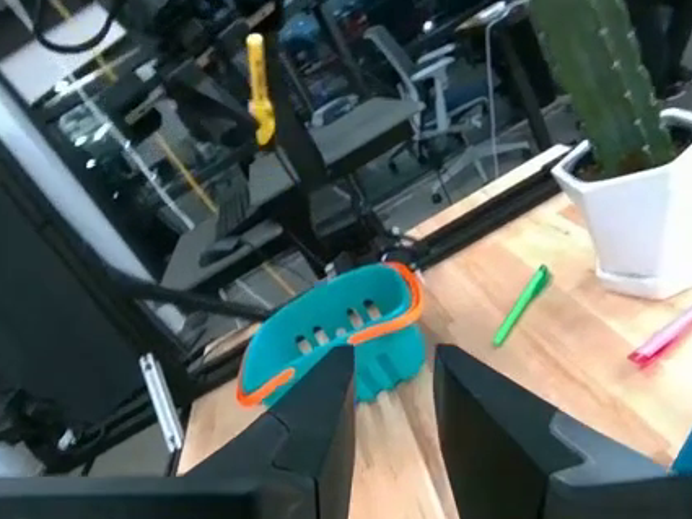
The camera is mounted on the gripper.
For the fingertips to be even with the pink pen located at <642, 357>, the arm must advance 30.9 centimeters.
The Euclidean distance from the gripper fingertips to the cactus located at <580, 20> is 42.9 centimeters.
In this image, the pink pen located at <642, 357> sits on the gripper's right.
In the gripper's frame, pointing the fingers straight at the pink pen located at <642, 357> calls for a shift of 24.4 centimeters to the right and 17.3 centimeters down.
